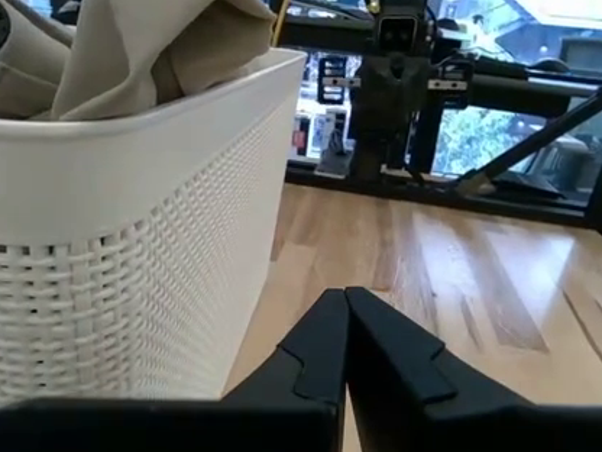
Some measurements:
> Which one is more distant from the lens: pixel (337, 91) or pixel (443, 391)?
Pixel (337, 91) is more distant.
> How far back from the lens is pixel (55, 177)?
Roughly 120 mm.
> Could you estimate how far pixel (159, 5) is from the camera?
About 132 mm.
